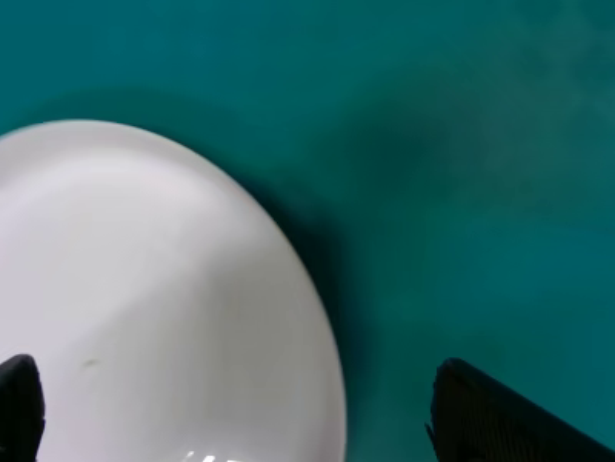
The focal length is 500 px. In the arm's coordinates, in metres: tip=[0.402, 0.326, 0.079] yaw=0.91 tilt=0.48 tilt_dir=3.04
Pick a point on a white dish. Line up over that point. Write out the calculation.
White dish: at (94, 257)
Where the gripper would land: (296, 301)
Offset right in the picture ≈ -0.081 m
Offset up in the picture ≈ 0.011 m
Picture right, in the arm's axes = (cos(yaw), sin(yaw)) = (cos(0.91), sin(0.91)) = (0.614, 0.790)
Picture up, in the arm's axes = (-sin(yaw), cos(yaw)) = (-0.790, 0.614)
Move = offset right * picture right + offset up * picture up = -0.081 * (0.614, 0.790) + 0.011 * (-0.790, 0.614) = (-0.058, -0.057) m
New position = tip + move = (0.402, 0.326) + (-0.058, -0.057) = (0.344, 0.269) m
Length of the move = sqrt((-0.058)^2 + (-0.057)^2) = 0.081 m
Lined up before moving (within 0.02 m)? 0.081 >= 0.02, so no
